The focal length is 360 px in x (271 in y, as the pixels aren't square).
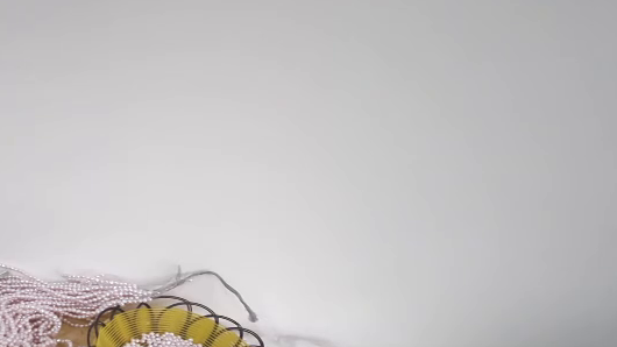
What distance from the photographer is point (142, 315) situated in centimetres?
39.8

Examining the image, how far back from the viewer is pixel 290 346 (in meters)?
0.49

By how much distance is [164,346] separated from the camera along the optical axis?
38.1cm

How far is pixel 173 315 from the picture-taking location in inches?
16.73

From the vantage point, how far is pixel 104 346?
314 mm

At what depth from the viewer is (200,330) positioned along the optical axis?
1.402 feet

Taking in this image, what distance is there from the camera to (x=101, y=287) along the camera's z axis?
1.274ft
